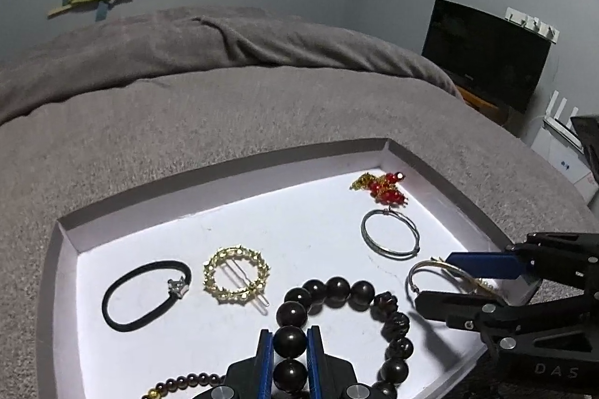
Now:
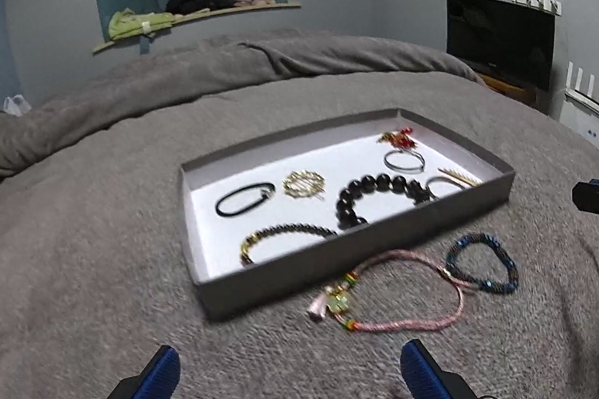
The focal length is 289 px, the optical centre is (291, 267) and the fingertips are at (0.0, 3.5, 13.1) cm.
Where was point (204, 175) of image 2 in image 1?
[94, 232]
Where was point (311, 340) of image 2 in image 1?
out of view
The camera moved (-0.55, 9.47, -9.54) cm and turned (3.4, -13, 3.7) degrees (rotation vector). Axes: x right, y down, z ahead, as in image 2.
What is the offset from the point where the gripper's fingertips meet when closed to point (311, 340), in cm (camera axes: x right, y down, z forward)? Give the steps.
Same point in image 1: out of view, so can't triangulate
Depth by eye: about 15.8 cm
Right of the camera: about 1.2 cm
Down from the camera: about 4.1 cm
From the fingertips = (right, down, depth) - fingertips = (1.2, 4.1, 15.8) - (0.0, 3.5, 13.1) = (1.2, 0.6, 2.7) cm
Between the fingers? no
